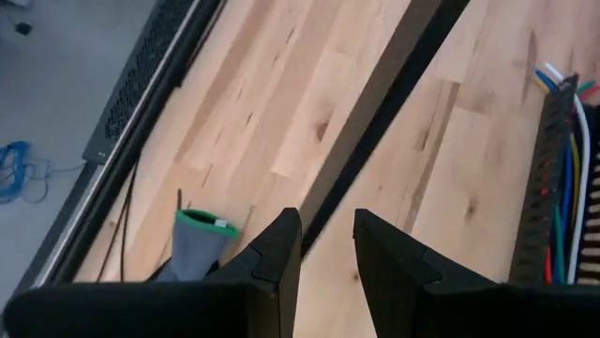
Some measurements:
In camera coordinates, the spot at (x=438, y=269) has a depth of 0.063 metres.
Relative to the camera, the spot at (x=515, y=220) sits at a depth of 0.316 metres.
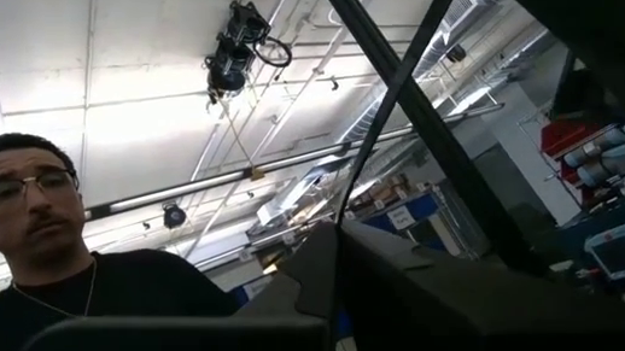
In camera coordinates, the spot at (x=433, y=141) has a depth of 0.633 metres.
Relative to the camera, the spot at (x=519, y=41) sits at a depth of 4.545 metres.
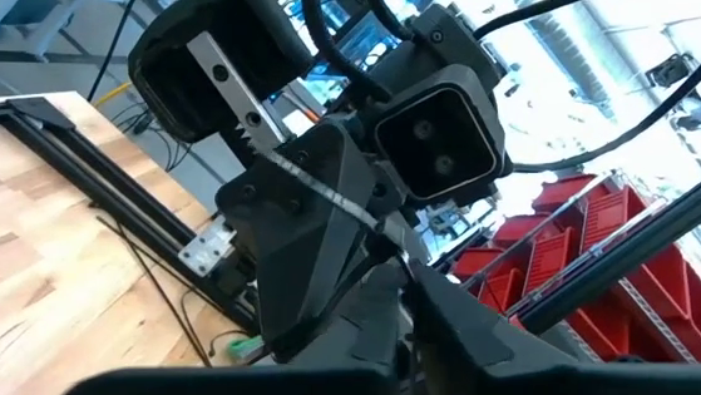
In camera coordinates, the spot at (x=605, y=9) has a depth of 3.449 metres.
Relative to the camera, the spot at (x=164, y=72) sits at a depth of 0.162 metres.
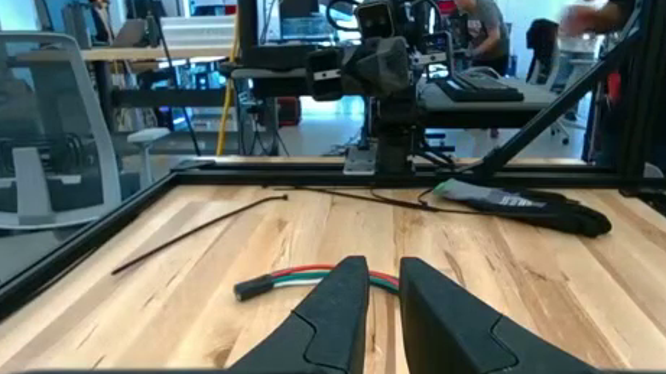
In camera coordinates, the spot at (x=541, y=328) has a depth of 0.396 metres.
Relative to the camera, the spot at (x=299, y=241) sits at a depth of 0.582 metres.
